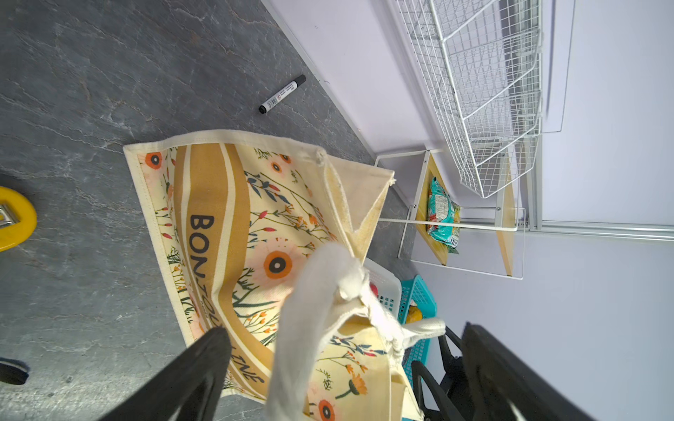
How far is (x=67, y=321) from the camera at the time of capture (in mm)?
258

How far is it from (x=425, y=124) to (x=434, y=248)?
318mm

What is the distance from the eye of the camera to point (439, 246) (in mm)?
700

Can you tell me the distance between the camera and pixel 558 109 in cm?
44.6

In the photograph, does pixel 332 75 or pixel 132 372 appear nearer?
pixel 132 372

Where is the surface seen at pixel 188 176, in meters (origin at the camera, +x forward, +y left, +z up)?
(0.220, 0.142, 0.027)

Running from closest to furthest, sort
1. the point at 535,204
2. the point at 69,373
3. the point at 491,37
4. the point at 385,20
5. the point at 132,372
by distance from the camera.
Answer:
the point at 69,373 < the point at 132,372 < the point at 491,37 < the point at 385,20 < the point at 535,204

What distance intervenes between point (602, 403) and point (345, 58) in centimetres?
98.9

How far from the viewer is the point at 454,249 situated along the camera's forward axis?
0.762m

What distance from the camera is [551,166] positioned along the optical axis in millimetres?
569

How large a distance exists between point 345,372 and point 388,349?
0.061m

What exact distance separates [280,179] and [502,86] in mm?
490

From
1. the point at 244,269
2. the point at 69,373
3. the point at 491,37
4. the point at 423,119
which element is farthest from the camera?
the point at 423,119

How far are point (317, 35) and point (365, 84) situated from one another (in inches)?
5.53

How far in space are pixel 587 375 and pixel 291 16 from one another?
107.2 centimetres

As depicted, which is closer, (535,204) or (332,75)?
(332,75)

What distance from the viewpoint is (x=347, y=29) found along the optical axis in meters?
0.463

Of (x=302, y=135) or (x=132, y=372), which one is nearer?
(x=132, y=372)

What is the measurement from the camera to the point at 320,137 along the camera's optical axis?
54.8 cm

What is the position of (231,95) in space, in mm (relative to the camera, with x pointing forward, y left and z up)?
(392, 181, 173)

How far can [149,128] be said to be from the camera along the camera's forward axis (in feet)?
1.017

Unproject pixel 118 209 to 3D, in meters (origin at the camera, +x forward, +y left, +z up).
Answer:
(0.288, 0.271, -0.003)

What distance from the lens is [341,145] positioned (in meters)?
0.606
